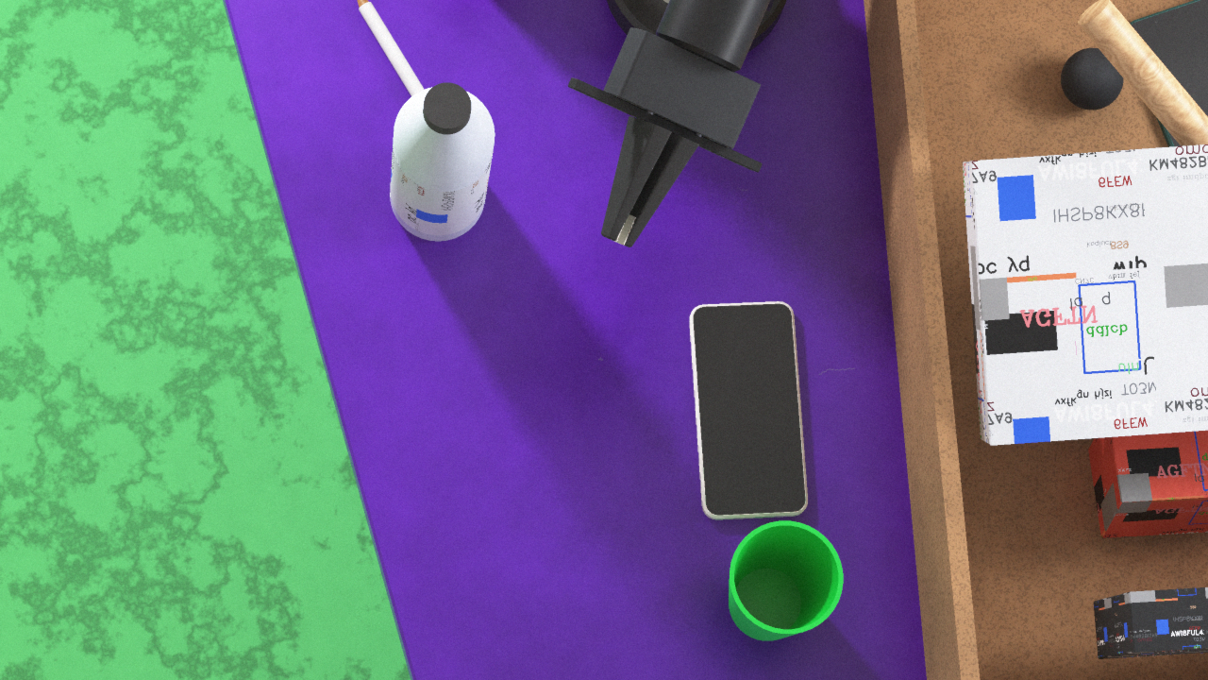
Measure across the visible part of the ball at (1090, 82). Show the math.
Physical span ≈ 4.1 cm
Edge pixels: (1070, 58), (1109, 104)
Span in the image = √((1109 − 1070)² + (104 − 58)²) = 60 px
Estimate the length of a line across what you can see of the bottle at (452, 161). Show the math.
Physical span ≈ 6.3 cm
Edge pixels: (391, 157), (490, 165)
Span in the image = √((490 − 391)² + (165 − 157)²) = 99 px
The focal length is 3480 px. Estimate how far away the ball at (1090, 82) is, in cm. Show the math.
Distance from the camera = focal length × physical span ÷ span in the image = 3480 × 4.1 ÷ 60 = 237.8 cm
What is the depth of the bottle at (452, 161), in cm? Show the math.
Distance from the camera = focal length × physical span ÷ span in the image = 3480 × 6.3 ÷ 99 = 221.5 cm
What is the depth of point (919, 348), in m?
2.273
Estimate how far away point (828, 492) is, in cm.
233.4
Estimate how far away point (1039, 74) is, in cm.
241.1
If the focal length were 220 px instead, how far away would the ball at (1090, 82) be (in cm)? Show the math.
Distance from the camera = focal length × physical span ÷ span in the image = 220 × 4.1 ÷ 60 = 15.0 cm
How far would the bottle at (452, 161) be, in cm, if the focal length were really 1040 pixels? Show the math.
Distance from the camera = focal length × physical span ÷ span in the image = 1040 × 6.3 ÷ 99 = 66.2 cm
